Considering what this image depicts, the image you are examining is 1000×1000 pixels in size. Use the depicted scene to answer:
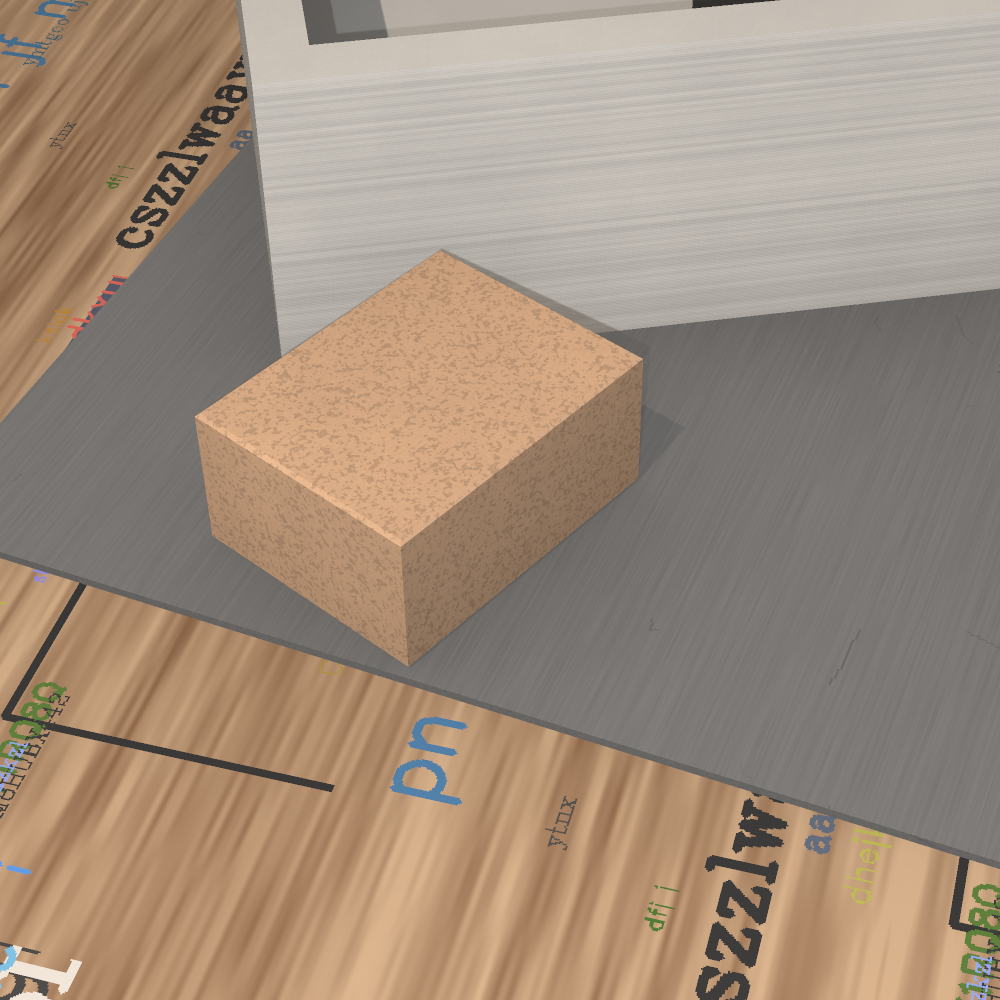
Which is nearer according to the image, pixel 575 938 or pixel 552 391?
pixel 575 938

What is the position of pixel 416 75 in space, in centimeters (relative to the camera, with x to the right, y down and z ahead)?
(-1.7, -8.7, 44.4)

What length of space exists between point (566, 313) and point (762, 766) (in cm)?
13.2

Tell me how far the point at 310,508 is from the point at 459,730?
5.1 cm

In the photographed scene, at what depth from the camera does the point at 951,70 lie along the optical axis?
1.522ft

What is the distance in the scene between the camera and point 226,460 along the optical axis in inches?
16.88

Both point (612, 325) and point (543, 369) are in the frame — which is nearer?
point (543, 369)

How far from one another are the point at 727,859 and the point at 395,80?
17.2 centimetres

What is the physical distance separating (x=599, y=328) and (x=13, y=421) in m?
0.134

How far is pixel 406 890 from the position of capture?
388 millimetres

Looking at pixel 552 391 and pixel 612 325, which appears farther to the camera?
pixel 612 325

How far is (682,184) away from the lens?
0.473m

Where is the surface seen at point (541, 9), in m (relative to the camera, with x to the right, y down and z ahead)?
(0.011, -0.135, 0.596)

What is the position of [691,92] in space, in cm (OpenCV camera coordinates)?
(4.0, -8.6, 45.7)

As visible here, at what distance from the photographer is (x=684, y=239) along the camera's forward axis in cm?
48.4

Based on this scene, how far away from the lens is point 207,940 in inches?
14.99

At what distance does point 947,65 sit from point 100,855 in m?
0.241

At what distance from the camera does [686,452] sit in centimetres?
46.8

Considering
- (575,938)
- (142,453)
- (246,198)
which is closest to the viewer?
(575,938)

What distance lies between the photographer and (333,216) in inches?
18.30

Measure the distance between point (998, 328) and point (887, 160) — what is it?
0.050 metres

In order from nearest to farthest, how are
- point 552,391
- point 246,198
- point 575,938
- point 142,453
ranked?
1. point 575,938
2. point 552,391
3. point 142,453
4. point 246,198

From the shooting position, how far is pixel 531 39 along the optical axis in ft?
1.477
